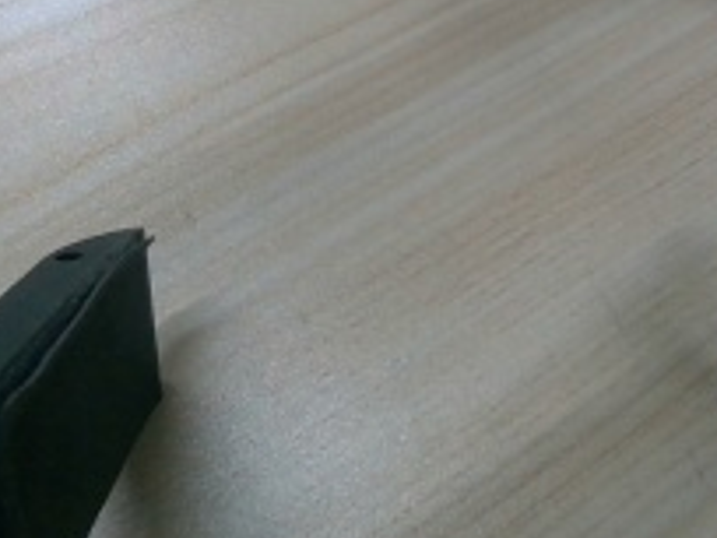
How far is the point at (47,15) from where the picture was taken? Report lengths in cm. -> 13.6 cm from the camera.
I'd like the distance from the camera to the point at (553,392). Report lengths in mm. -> The point at (553,392) sits about 106 mm away.
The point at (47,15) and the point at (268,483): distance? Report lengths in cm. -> Looks like 9.2 cm.
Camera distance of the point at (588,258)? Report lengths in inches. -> I'd say 4.5 in.
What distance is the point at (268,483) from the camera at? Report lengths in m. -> Roughly 0.101 m from the viewpoint.
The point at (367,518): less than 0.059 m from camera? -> no
